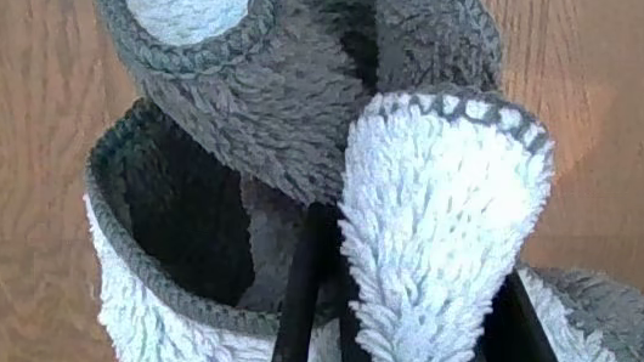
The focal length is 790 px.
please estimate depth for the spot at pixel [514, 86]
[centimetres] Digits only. 45.8
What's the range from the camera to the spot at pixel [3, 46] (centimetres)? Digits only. 45.5
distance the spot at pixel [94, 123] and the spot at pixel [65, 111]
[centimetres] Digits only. 1.8
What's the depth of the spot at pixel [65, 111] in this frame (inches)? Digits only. 18.5
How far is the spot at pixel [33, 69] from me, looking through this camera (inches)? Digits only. 18.1
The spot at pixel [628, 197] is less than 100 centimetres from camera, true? Yes
